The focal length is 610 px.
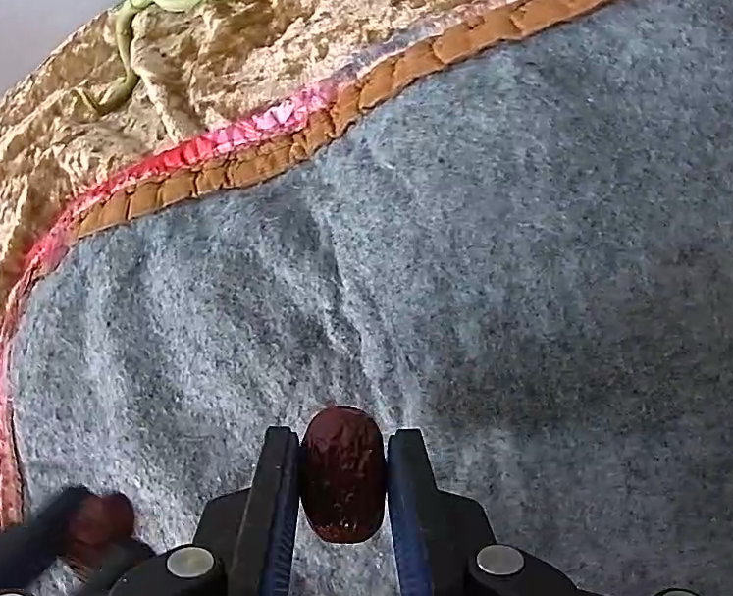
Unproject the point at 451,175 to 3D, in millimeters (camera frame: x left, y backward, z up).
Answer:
(-22, -151, 31)

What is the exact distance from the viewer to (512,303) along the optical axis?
0.472 ft

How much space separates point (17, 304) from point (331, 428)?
21.4 centimetres

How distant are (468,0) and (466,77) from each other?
0.042 m

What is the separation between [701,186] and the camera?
4.90 inches

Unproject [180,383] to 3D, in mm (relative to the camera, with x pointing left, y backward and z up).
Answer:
(64, -199, -30)

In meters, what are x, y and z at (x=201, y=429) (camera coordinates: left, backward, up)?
(0.055, -0.195, -0.044)

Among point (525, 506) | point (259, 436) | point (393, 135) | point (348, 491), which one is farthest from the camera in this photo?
point (259, 436)

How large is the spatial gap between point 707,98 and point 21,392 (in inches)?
10.93

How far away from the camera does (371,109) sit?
173 mm

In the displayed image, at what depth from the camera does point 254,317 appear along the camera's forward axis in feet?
0.609

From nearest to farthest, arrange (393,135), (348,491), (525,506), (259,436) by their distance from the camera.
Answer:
1. (348,491)
2. (525,506)
3. (393,135)
4. (259,436)

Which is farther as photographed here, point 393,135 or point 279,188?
point 279,188

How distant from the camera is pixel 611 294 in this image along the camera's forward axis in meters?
0.133

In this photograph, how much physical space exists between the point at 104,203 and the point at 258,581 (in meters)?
0.185

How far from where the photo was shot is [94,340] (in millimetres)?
219

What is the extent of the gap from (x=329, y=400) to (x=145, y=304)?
8.2 centimetres

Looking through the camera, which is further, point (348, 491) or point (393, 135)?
point (393, 135)

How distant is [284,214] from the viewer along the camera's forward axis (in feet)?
0.605

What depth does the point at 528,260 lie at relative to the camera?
142 mm

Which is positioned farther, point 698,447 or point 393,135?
point 393,135

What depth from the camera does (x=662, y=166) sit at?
12.9cm

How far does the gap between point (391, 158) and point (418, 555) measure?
108 millimetres
